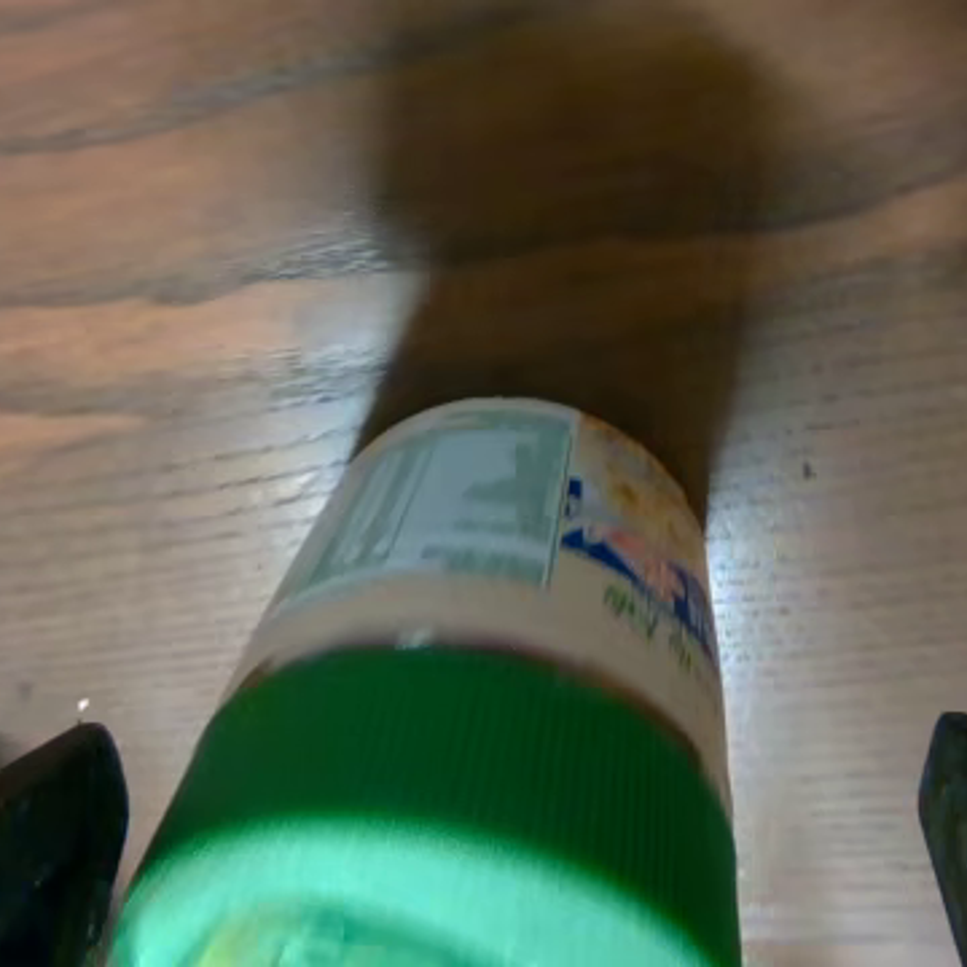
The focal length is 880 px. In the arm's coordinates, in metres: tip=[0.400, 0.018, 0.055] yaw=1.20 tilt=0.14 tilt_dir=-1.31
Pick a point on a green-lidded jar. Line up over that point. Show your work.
Green-lidded jar: at (452, 804)
Going straight down, the gripper lands at: (552, 494)
Offset right in the image: about -0.004 m
Offset up in the image: about 0.015 m (measured parallel to the ground, though from here the point appears below the landing spot)
Image right, in the arm's axes = (cos(yaw), sin(yaw)) = (cos(1.20), sin(1.20)) = (0.362, 0.932)
Image up, in the arm's axes = (-sin(yaw), cos(yaw)) = (-0.932, 0.362)
Move = offset right * image right + offset up * image up = -0.004 * (0.362, 0.932) + 0.015 * (-0.932, 0.362) = (-0.015, 0.002) m
Target = tip + move = (0.400, 0.018) + (-0.015, 0.002) = (0.385, 0.020) m
Length of the move = sqrt((-0.015)^2 + 0.002^2) = 0.015 m
Already lined up (within 0.02 m)? 0.015 < 0.02, so yes
